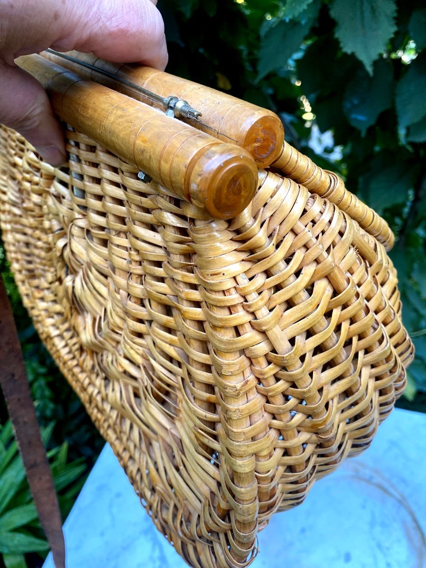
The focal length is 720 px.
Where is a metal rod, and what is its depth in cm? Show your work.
Position in the image: (138, 88)
Edge pixels: (47, 48), (198, 117)
Size in the image = √((198 − 47)² + (117 − 48)²) = 166 px
Real size ≈ 9.9 cm
Distance from the camera = focal length × real size ÷ size in the image = 720 × 9.9 ÷ 166 = 42.9 cm
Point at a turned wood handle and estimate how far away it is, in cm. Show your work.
Position in the image: (201, 99)
Edge pixels: (44, 53), (281, 141)
Size in the image = √((281 − 44)² + (141 − 53)²) = 253 px
Real size ≈ 14.5 cm
Distance from the camera = focal length × real size ÷ size in the image = 720 × 14.5 ÷ 253 = 41.3 cm
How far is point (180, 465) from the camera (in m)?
0.518
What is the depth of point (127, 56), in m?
0.475
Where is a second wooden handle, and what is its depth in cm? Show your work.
Position in the image: (153, 140)
Edge pixels: (16, 62), (252, 198)
Size in the image = √((252 − 16)² + (198 − 62)²) = 272 px
Real size ≈ 15.0 cm
Distance from the camera = focal length × real size ÷ size in the image = 720 × 15.0 ÷ 272 = 39.7 cm
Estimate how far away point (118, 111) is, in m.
0.432
